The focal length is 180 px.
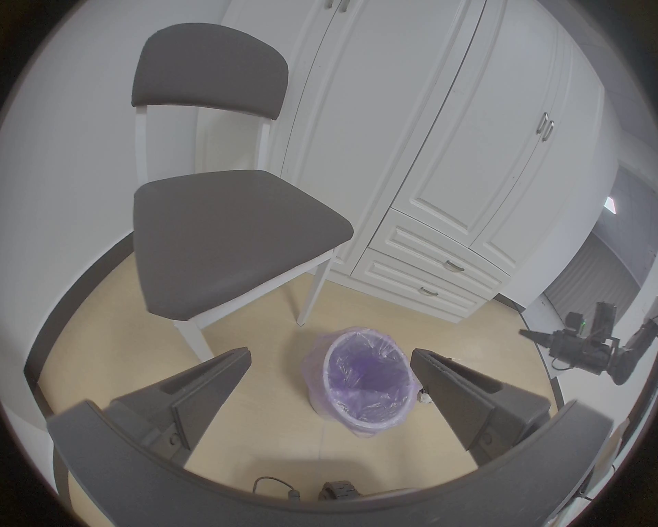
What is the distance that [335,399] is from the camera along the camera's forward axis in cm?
28.8

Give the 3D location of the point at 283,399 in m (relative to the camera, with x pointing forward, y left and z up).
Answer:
(0.438, 0.134, -0.400)

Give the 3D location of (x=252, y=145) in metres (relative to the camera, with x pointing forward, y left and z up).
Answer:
(0.513, 0.261, 0.407)

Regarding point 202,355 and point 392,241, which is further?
point 392,241

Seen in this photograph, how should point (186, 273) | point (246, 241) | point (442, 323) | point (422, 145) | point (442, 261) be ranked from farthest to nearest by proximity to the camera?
point (442, 323)
point (442, 261)
point (422, 145)
point (246, 241)
point (186, 273)

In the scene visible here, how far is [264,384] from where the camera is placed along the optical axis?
451 millimetres

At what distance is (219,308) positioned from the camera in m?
0.209

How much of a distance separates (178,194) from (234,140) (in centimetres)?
39.1

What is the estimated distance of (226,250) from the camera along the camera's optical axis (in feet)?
0.690

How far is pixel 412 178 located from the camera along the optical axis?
520 millimetres

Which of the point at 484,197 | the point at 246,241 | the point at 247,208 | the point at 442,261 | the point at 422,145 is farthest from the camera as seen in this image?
the point at 442,261

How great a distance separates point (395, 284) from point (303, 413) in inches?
25.70

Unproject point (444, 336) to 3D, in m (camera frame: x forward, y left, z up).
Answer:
(0.837, -0.644, -0.403)

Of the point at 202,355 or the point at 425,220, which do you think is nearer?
the point at 202,355

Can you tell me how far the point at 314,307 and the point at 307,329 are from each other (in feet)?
0.363

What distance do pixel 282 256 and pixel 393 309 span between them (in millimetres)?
786

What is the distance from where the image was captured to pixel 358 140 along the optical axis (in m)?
0.477

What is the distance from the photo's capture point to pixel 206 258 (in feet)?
0.617

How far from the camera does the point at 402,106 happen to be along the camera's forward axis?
0.388 meters

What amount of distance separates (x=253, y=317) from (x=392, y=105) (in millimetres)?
829

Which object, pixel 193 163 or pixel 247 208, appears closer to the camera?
pixel 247 208

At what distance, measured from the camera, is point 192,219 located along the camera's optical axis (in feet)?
0.747

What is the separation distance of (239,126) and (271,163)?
0.581 feet
